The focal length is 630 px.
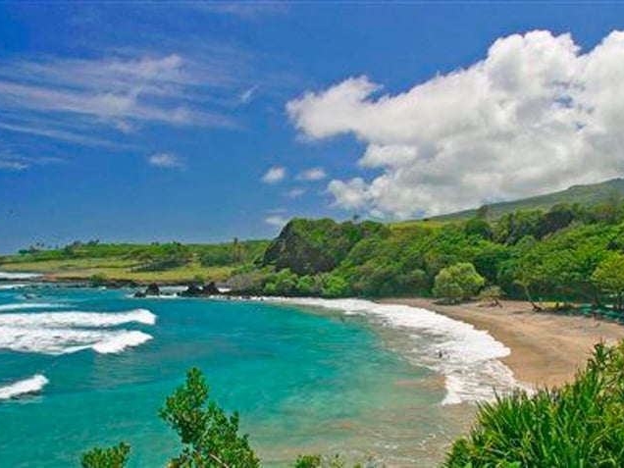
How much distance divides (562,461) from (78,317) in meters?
71.5

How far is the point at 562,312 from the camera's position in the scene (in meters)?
59.4

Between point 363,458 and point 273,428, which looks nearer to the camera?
point 363,458

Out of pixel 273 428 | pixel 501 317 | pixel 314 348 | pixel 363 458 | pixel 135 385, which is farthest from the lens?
pixel 501 317

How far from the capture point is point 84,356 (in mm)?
45206

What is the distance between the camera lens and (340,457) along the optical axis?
21820mm

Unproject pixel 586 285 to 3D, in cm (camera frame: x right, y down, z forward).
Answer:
(2766, 515, 6223)

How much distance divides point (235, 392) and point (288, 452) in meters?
11.7

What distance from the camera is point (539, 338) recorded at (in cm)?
4651

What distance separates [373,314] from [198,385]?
66440 mm

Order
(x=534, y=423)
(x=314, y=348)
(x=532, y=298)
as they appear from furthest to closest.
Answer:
(x=532, y=298), (x=314, y=348), (x=534, y=423)

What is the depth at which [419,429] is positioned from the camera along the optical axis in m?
24.7

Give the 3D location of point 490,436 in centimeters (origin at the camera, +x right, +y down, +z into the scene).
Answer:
(266, 302, 929)

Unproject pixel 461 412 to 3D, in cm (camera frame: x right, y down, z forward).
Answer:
(640, 764, 2663)

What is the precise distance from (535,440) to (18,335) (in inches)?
2220

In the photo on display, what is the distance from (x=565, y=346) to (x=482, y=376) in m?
10.2

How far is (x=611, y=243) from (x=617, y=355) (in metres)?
61.6

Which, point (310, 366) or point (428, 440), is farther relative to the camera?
point (310, 366)

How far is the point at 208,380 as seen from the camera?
3728 cm

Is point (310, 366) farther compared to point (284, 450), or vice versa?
point (310, 366)

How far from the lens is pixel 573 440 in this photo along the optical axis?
28.0ft

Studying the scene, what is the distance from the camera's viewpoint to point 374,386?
33440 mm

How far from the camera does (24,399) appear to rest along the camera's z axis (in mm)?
32814
